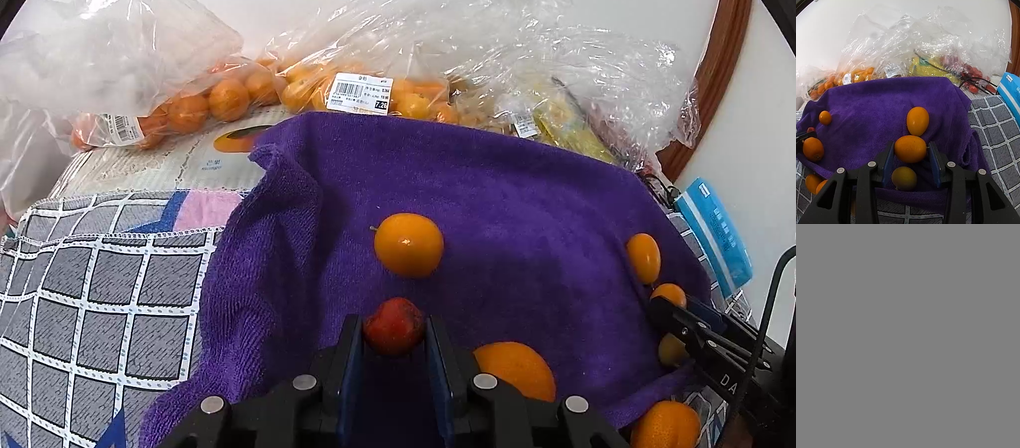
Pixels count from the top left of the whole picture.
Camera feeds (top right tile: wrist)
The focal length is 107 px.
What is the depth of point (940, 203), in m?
0.067
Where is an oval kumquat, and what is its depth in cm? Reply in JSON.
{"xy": [910, 149], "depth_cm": 10.5}
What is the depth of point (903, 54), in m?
0.241
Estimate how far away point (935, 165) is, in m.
0.080
